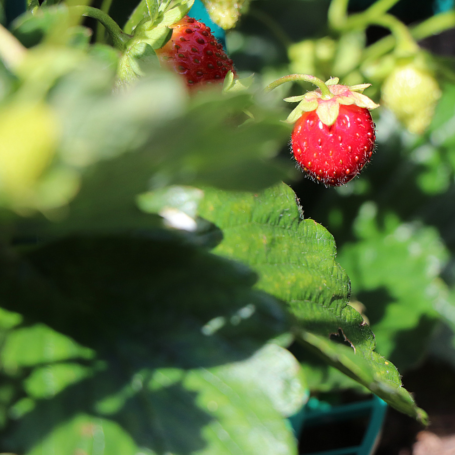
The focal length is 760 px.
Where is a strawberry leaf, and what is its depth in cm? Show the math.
Location: (303, 281)
Edges: (209, 189), (421, 419)
Apparent size = sqrt((421 - 209)^2 + (419 - 189)^2) = 313 px
Real size: about 6.6 cm
Depth = focal length * real size / apparent size = 760 * 6.6 / 313 = 16.0 cm
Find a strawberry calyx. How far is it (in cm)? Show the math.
Location: (329, 101)
Edges: (289, 113), (369, 98)
Apparent size = sqrt((369 - 289)^2 + (113 - 98)^2) = 81 px
Real size: about 1.8 cm
Depth = focal length * real size / apparent size = 760 * 1.8 / 81 = 16.9 cm
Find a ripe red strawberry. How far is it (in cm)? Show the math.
Location: (334, 133)
Edges: (323, 183), (342, 85)
Apparent size = sqrt((342 - 323)^2 + (183 - 85)^2) = 100 px
Real size: about 2.3 cm
Depth = focal length * real size / apparent size = 760 * 2.3 / 100 = 17.5 cm
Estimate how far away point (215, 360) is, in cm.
14.8
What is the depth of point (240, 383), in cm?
14.7
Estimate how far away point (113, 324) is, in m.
0.15
